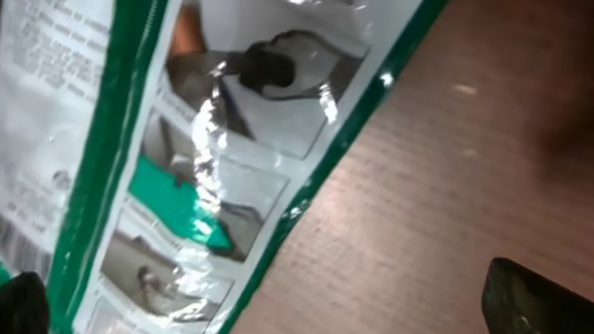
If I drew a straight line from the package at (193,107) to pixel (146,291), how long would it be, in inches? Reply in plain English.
distance from the package at (193,107) to pixel (146,291) is roughly 3.4 inches

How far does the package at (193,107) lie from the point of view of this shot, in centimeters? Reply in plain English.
The distance between the lens and the package at (193,107) is 12.7 centimeters.

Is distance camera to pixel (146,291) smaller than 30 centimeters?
yep

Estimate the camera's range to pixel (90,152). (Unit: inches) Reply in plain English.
The estimated depth of pixel (90,152) from the camera is 6.1 inches.

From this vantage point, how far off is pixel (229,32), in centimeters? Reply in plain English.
Along the camera's viewing axis, pixel (229,32) is 11.4 centimeters out.

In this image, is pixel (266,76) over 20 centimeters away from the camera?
nope

